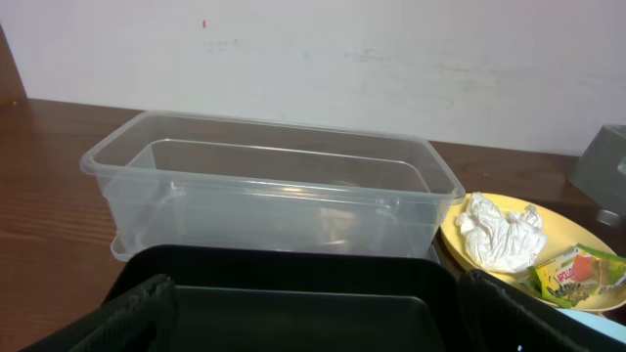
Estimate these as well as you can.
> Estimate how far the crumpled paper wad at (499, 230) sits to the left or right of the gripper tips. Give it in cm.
right: 19.9 cm
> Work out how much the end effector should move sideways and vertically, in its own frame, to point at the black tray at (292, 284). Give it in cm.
left: 2.0 cm, down: 14.2 cm
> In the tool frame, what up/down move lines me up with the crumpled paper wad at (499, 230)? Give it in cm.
down: 12.9 cm
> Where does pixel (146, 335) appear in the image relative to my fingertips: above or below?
below
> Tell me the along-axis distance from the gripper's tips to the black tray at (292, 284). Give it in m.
0.145 m
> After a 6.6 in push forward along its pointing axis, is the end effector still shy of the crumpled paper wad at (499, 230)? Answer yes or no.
yes
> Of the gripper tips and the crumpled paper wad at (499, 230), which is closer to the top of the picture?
the crumpled paper wad at (499, 230)
